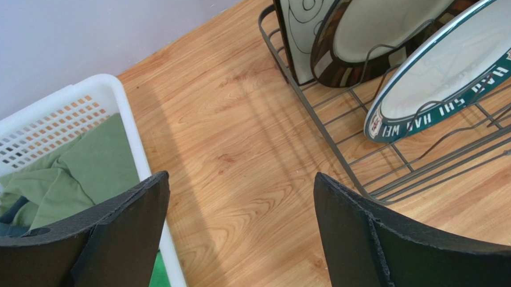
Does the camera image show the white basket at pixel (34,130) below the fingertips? No.
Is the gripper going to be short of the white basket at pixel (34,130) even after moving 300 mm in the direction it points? No
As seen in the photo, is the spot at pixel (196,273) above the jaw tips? No.
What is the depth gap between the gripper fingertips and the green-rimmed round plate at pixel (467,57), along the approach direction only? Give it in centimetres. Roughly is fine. That'd be 18 cm.
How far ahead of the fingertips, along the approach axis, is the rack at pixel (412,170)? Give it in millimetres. I'd say 112 mm.
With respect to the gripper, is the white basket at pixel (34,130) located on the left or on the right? left
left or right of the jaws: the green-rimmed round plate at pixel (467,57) I'd say right.
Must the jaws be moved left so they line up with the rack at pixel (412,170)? No
